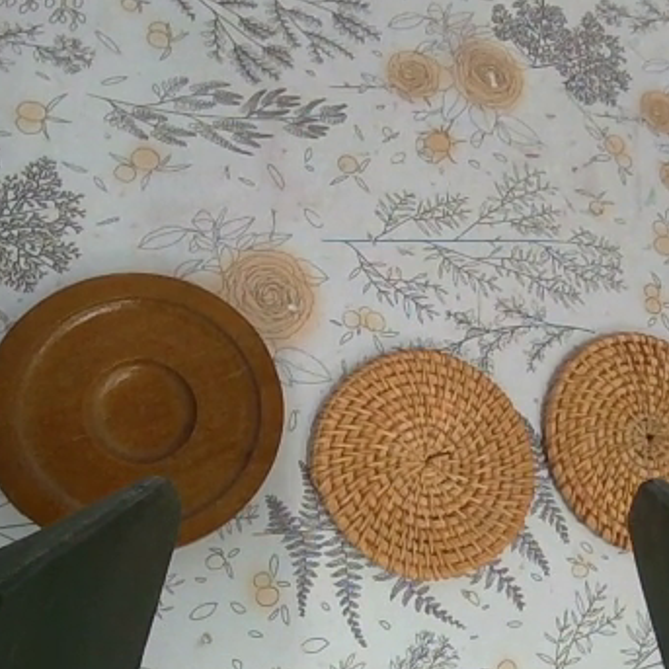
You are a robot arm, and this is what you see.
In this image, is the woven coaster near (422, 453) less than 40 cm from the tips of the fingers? Yes.
